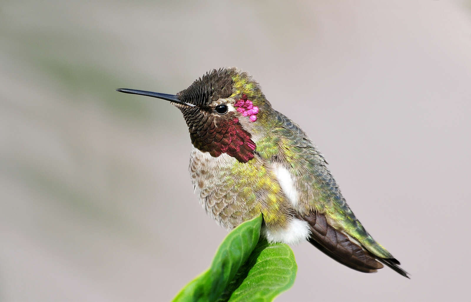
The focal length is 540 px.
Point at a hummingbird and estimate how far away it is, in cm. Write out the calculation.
Location: (266, 171)
Opposite edges: (120, 88), (408, 277)
Span in the image = √((408 − 120)² + (277 − 88)²) = 344 px
Real span ≈ 8.2 cm
Depth = focal length × real span ÷ span in the image = 540 × 8.2 ÷ 344 = 12.9 cm
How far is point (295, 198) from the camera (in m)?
0.128
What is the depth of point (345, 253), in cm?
12.7
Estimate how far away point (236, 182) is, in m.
0.127
